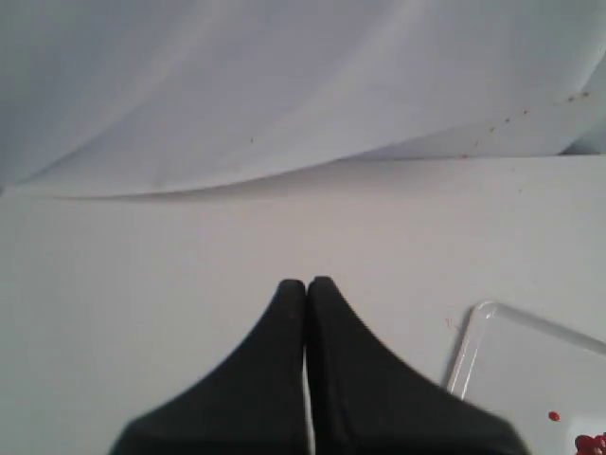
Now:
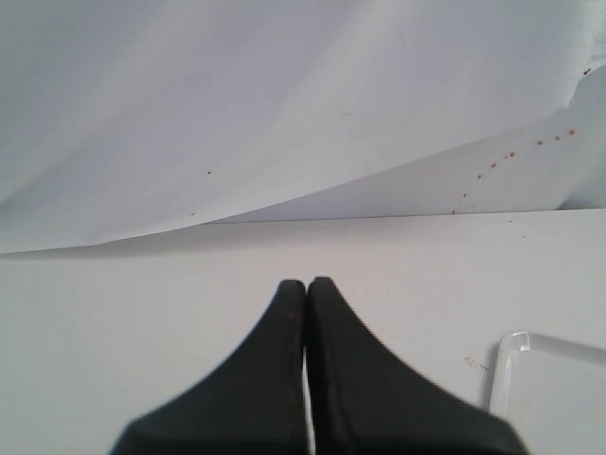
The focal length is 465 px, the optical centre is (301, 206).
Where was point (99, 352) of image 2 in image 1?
[183, 299]
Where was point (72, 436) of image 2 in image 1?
[178, 369]
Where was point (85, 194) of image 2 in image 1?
[146, 151]
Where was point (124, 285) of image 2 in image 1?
[189, 234]
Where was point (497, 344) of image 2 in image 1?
[471, 308]
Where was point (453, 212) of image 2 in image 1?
[464, 156]
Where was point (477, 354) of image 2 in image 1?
[456, 315]
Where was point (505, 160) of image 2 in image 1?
[518, 116]
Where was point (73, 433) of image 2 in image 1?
[178, 367]
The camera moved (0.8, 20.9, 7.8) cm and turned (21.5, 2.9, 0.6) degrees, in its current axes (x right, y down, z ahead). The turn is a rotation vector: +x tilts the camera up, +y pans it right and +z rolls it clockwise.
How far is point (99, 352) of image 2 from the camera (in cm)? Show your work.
Match in image 1: (183, 299)
Lens distortion: small
With the camera's turn undone = (183, 299) rotated by (-21.5, -2.9, -0.6) degrees = (137, 511)
Shift in y = 511 - 352 = 159 px
Pixels from centre = 511 - 206 = 305 px
Depth = (focal length * move down - pixels from centre * move ahead) / shift = (465 * 20.9 - 305 * 7.8) / 159 = (9718.5 - 2379) / 159 = 7339.5 / 159 = 46.2 cm
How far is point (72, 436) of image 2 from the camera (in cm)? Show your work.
Match in image 1: (178, 369)
Lens distortion: small
With the camera's turn undone = (178, 369) rotated by (-21.5, -2.9, -0.6) degrees = (121, 615)
Shift in y = 615 - 436 = 179 px
Pixels from centre = 615 - 206 = 409 px
Depth = (focal length * move down - pixels from centre * move ahead) / shift = (465 * 20.9 - 409 * 7.8) / 179 = (9718.5 - 3190.2) / 179 = 6528.3 / 179 = 36.5 cm
